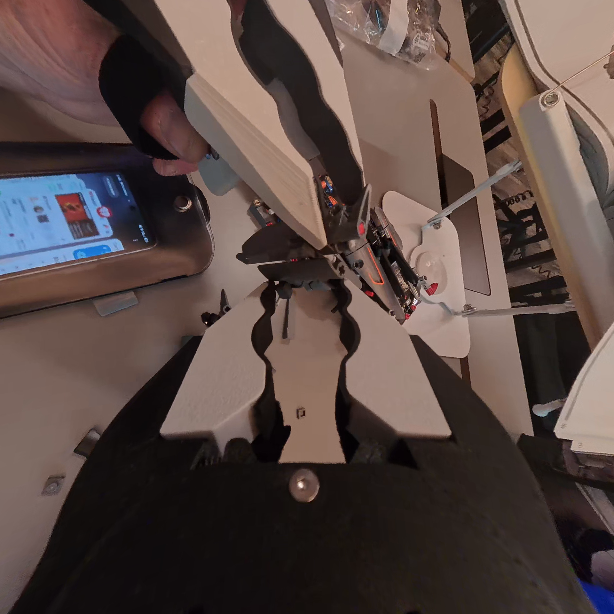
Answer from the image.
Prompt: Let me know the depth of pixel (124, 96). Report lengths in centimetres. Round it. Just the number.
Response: 9

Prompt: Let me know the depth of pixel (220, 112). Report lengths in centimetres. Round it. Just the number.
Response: 8

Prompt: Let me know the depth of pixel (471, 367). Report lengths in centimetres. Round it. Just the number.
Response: 38

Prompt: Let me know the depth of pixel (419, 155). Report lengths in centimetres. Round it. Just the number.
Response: 43

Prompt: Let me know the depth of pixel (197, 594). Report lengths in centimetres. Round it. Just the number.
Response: 4

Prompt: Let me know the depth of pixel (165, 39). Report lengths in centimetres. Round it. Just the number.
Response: 7

